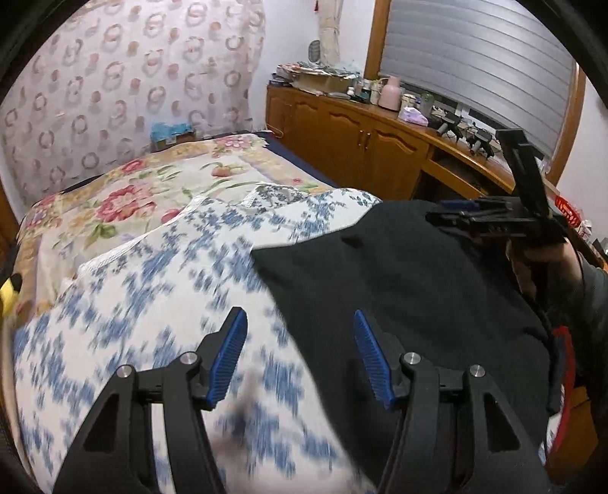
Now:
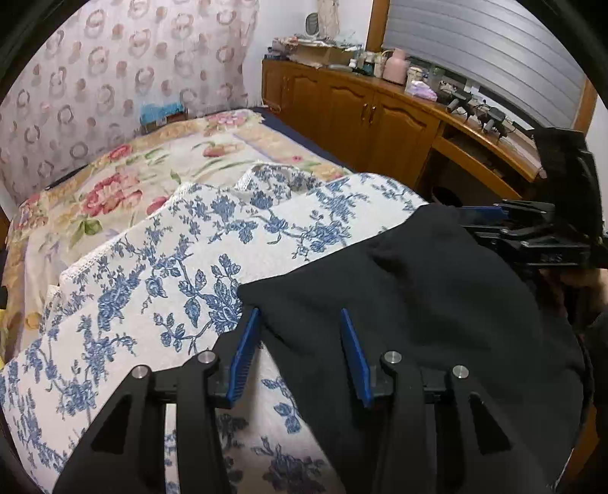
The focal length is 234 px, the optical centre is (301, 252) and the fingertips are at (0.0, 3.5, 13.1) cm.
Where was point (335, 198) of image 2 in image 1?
[320, 205]
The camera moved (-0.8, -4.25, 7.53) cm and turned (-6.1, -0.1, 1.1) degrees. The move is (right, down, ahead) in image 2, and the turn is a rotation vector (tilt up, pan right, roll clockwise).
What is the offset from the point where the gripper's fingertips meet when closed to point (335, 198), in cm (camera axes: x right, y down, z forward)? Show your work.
In image 1: (320, 205)
Lens distortion: small
Without the rotation = (320, 205) rotated by (6.1, 0.1, -1.1) degrees = (320, 178)
Shift in y = 178 - 198 = -20 px
Pixels from centre = 178 - 252 = -74 px
Depth = (focal length * move down - pixels from centre * move ahead) / shift = (234 * (-4.25) - (-74) * 7.53) / (-20) = (-994.5 - (-557.22)) / (-20) = -437.28 / (-20) = 21.9 cm
Right of the camera = (x - centre x) * depth / focal length = (335 - 301) * 21.9 / 234 = 3.2 cm
Down from the camera = (y - centre y) * depth / focal length = (198 - 252) * 21.9 / 234 = -5.1 cm
From the fingertips = (right, down, depth) - fingertips = (3.2, -5.1, 21.9) - (0.0, 3.5, 13.1) = (3.2, -8.6, 8.8) cm
Would the fingertips close on that exact spot? no
